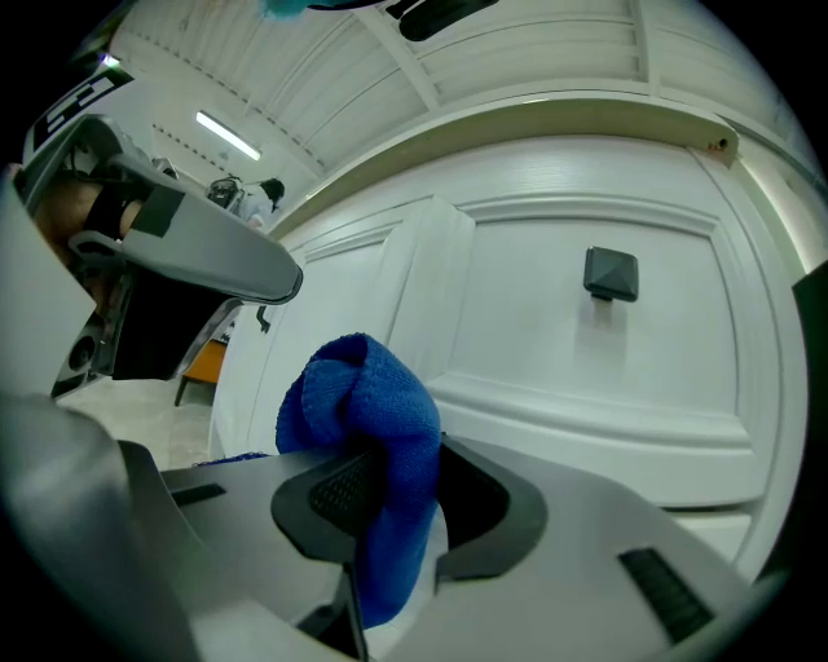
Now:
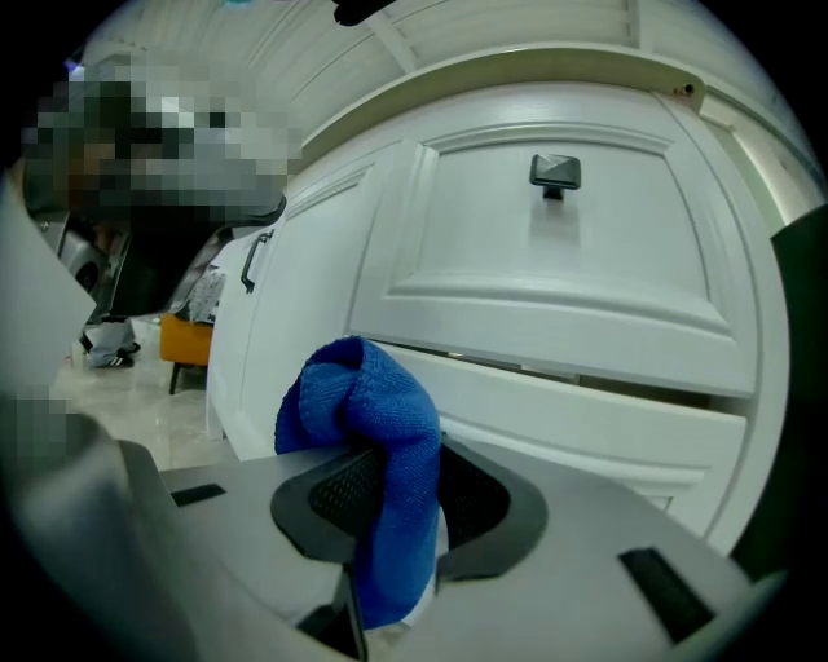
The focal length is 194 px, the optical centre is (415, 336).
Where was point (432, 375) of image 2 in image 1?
hidden
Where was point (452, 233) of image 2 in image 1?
[490, 330]
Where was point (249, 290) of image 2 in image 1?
[264, 328]
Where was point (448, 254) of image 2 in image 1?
[485, 356]
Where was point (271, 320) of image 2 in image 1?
[285, 371]
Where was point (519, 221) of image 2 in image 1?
[566, 326]
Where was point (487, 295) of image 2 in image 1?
[525, 417]
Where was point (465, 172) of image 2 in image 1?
[506, 252]
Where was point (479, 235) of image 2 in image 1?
[521, 339]
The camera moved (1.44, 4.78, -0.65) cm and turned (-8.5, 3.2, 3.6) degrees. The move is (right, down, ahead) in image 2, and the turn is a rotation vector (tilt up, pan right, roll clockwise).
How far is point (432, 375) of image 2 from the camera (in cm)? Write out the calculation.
Match in image 1: hidden, so can't triangulate
Depth by eye: about 11.0 cm
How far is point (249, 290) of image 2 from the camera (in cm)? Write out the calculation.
Match in image 1: (264, 328)
Lens distortion: too large to triangulate
Depth by eye: about 30.1 cm
